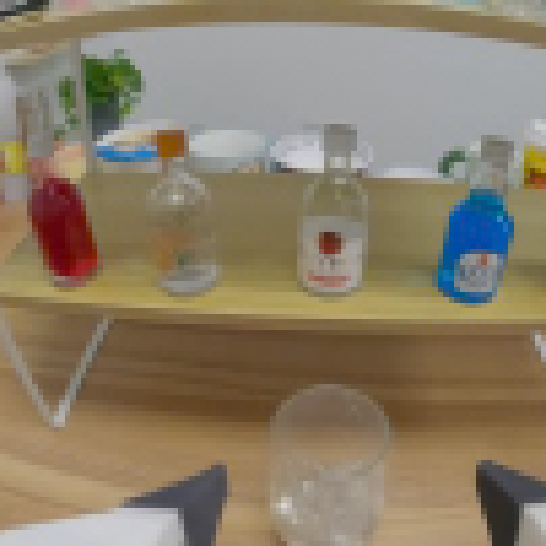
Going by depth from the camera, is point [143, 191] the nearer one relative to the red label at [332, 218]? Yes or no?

no

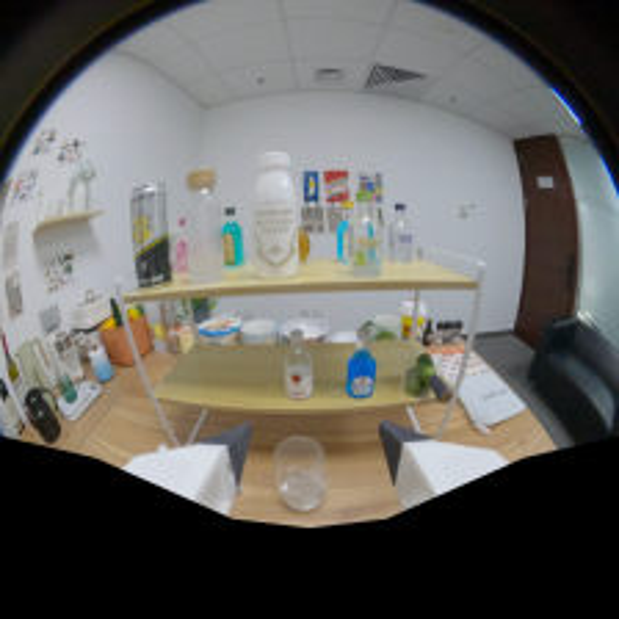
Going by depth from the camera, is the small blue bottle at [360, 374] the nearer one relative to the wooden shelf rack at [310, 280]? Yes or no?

no

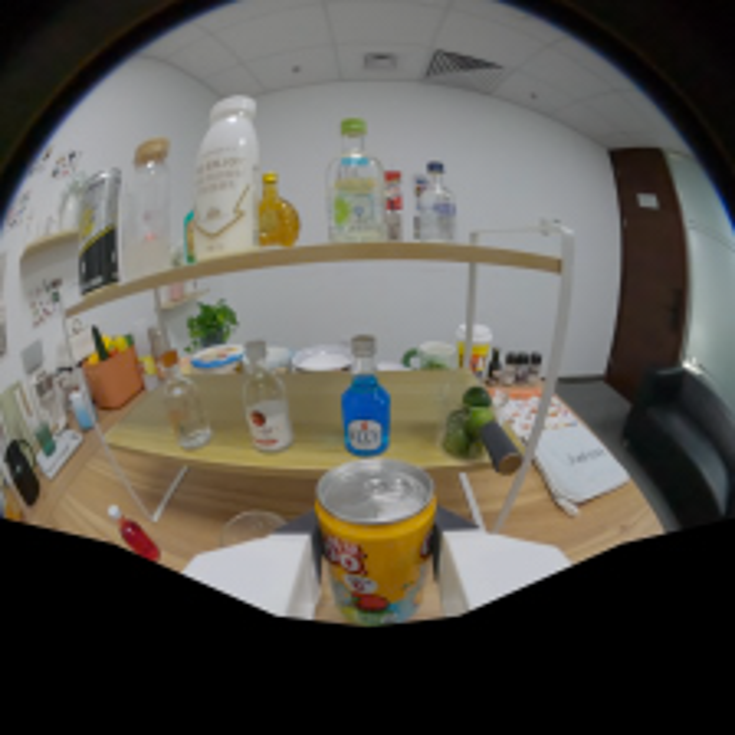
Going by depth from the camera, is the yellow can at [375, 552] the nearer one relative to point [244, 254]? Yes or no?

yes

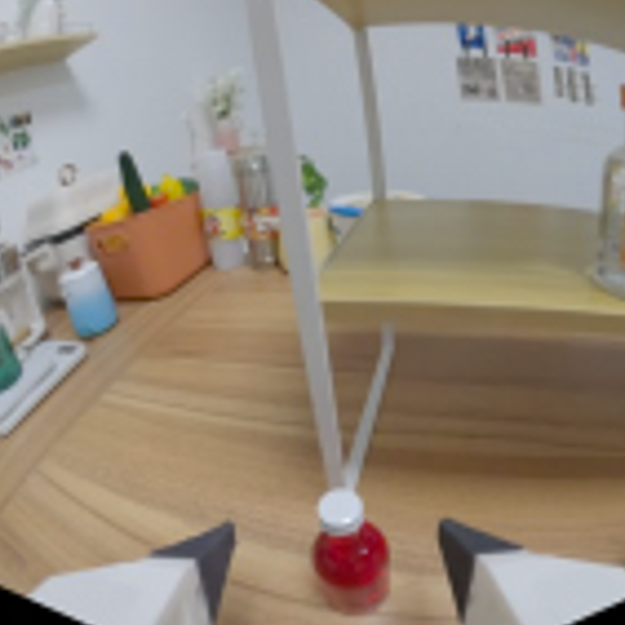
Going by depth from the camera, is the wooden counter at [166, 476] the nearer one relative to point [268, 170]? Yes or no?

yes

